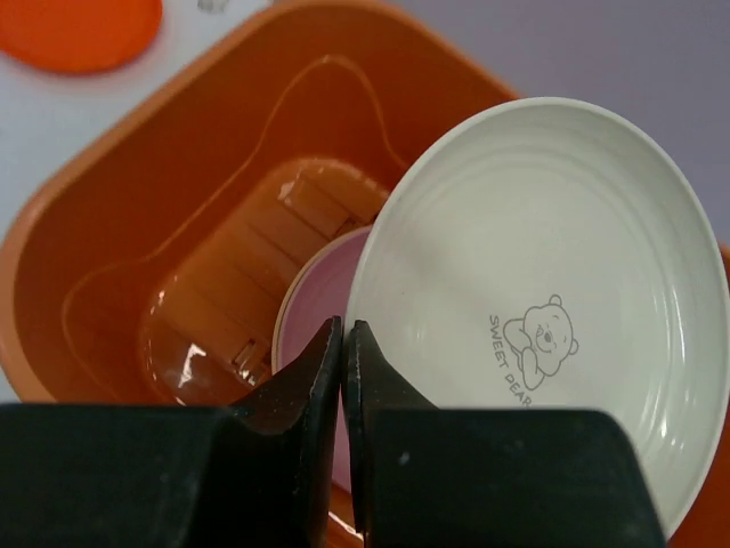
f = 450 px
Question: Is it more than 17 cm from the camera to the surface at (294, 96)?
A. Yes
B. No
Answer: A. Yes

